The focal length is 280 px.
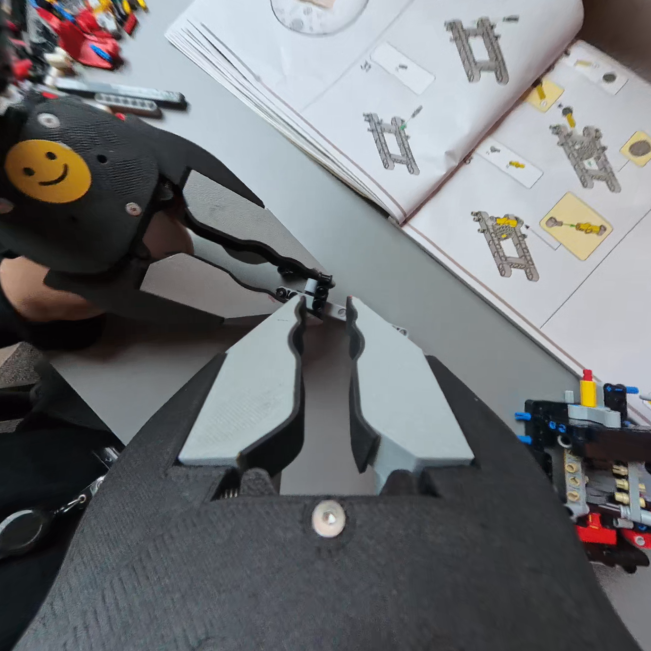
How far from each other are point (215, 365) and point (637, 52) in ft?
1.198

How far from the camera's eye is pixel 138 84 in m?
0.248

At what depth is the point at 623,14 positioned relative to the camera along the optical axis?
0.209 metres

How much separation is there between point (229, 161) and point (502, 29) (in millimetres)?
222

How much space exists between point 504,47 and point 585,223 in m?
0.137

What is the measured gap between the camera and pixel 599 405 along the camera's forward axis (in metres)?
0.190

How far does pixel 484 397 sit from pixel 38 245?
0.869 feet

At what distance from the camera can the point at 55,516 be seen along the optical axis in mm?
232

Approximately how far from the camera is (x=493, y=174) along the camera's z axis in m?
0.209

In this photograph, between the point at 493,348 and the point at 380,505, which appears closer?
the point at 380,505

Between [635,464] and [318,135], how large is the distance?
0.303 metres

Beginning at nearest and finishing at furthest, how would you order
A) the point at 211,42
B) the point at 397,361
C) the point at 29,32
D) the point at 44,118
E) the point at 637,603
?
the point at 397,361
the point at 44,118
the point at 637,603
the point at 211,42
the point at 29,32

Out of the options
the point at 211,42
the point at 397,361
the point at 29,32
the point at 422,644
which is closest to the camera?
the point at 422,644

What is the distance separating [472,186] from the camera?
212 mm

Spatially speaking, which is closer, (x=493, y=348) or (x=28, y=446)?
(x=493, y=348)

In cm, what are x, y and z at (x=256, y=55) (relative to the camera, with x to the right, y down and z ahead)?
(-5.7, -22.4, 23.3)

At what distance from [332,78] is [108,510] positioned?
0.294 metres

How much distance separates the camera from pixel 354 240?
0.729 ft

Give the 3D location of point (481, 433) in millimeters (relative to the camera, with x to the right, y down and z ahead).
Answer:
(39, 27, 69)

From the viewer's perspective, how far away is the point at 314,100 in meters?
0.225

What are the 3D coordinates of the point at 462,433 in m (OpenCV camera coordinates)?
(0.034, 0.027, 0.069)

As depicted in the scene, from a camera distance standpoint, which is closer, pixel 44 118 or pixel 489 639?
pixel 489 639

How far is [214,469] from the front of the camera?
62 millimetres
